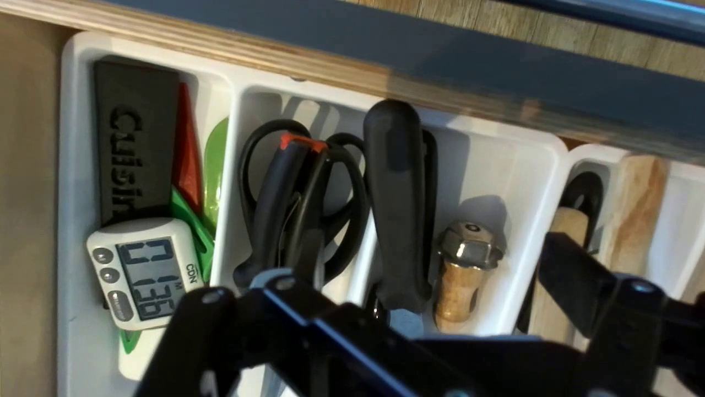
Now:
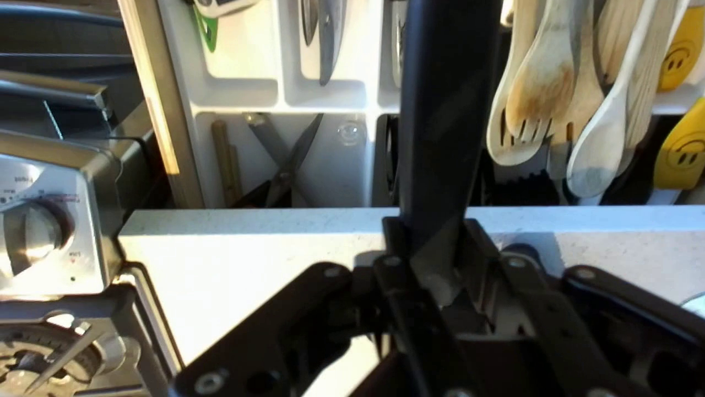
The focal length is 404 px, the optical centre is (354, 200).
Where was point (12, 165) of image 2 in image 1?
out of view
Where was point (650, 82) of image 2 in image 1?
out of view
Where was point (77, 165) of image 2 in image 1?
out of view
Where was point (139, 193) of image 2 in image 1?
out of view
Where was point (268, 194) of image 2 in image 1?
out of view
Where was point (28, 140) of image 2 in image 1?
out of view
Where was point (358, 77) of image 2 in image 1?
out of view
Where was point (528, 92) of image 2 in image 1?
out of view
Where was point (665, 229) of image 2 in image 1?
out of view
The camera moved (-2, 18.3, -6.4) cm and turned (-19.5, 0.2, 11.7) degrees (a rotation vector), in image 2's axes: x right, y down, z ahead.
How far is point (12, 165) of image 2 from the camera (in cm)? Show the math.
Match in image 1: out of view, so can't triangulate
Depth by eye ≈ 30.7 cm
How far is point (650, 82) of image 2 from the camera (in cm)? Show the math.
Match in image 1: out of view, so can't triangulate
Depth by eye ≈ 39.4 cm
